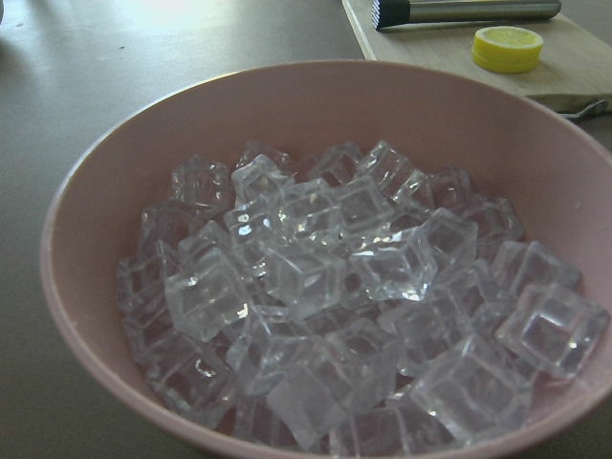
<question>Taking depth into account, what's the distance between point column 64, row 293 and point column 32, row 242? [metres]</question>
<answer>about 0.178 m</answer>
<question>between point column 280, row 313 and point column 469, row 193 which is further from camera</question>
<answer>point column 469, row 193</answer>
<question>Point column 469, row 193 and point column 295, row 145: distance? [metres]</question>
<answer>about 0.093 m</answer>
